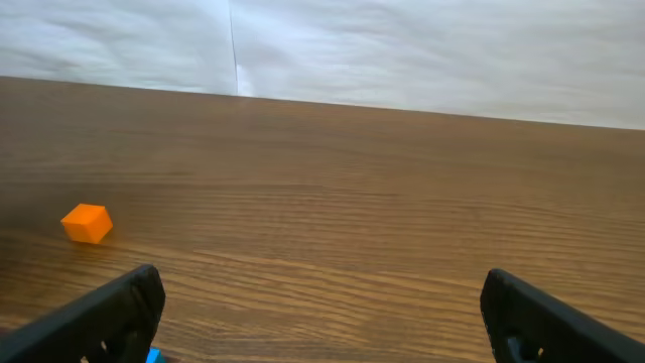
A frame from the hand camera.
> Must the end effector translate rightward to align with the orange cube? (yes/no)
No.
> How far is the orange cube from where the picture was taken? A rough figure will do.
Roughly 306 mm.
